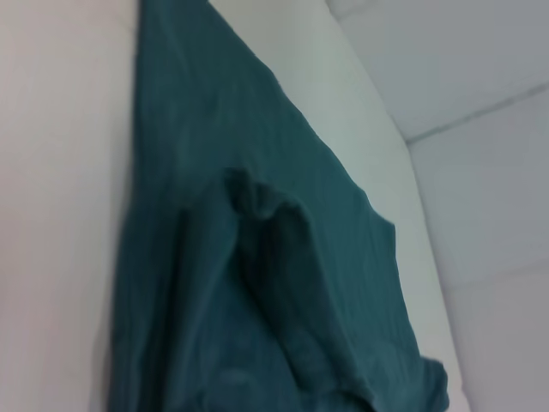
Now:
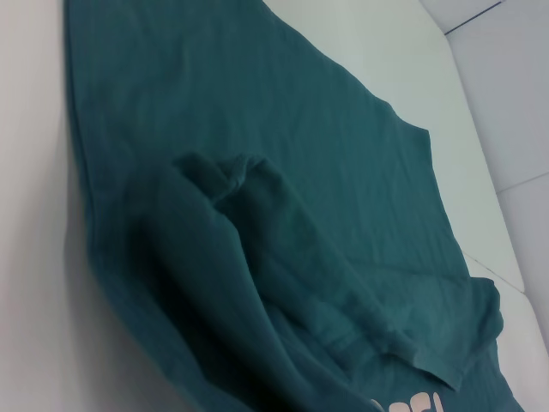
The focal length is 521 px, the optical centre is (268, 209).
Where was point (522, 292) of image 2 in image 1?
[460, 388]
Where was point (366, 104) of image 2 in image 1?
[347, 186]
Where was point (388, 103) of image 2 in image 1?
[363, 191]
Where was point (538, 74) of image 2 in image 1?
[486, 192]
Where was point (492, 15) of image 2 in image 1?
[450, 136]
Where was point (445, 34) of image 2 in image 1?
[406, 143]
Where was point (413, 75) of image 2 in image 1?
[382, 172]
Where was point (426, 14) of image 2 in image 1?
[394, 125]
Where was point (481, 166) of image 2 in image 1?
[431, 266]
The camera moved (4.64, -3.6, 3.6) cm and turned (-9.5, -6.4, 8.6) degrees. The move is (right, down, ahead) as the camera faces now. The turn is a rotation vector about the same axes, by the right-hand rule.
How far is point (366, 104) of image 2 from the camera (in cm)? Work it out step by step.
Match in image 1: (347, 186)
Lens distortion: small
Corrected for the turn = (347, 186) rotated by (9.5, 6.4, -8.6) degrees = (399, 80)
Parallax in x = 399 - 366 = 33 px
Pixels from centre = 399 - 268 = 131 px
Depth = (focal length * move right - pixels from centre * move ahead) / parallax = (521 * 4.64 - 131 * 3.6) / 33 = (2417.44 - 471.6) / 33 = 1945.84 / 33 = 59.0 cm
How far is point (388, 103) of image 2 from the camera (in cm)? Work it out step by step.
Match in image 1: (363, 191)
Lens distortion: small
Corrected for the turn = (363, 191) rotated by (9.5, 6.4, -8.6) degrees = (417, 82)
Parallax in x = 417 - 388 = 29 px
Pixels from centre = 417 - 268 = 149 px
Depth = (focal length * move right - pixels from centre * move ahead) / parallax = (521 * 4.64 - 149 * 3.6) / 29 = (2417.44 - 536.4) / 29 = 1881.04 / 29 = 64.9 cm
